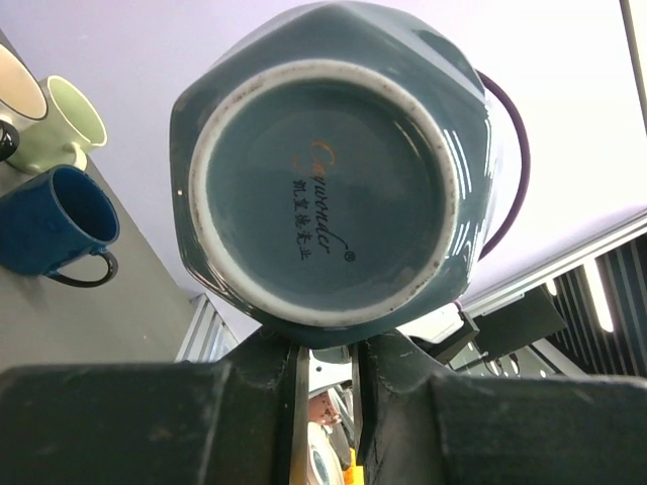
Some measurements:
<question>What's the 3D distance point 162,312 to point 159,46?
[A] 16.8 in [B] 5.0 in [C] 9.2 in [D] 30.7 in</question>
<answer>A</answer>
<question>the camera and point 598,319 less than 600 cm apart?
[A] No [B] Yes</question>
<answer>B</answer>
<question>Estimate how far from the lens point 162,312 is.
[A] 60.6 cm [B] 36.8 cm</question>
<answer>A</answer>
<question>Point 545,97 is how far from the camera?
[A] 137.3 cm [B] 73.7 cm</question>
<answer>B</answer>
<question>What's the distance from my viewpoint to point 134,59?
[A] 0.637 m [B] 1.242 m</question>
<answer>A</answer>
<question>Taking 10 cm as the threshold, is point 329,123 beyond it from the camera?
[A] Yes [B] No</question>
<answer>B</answer>
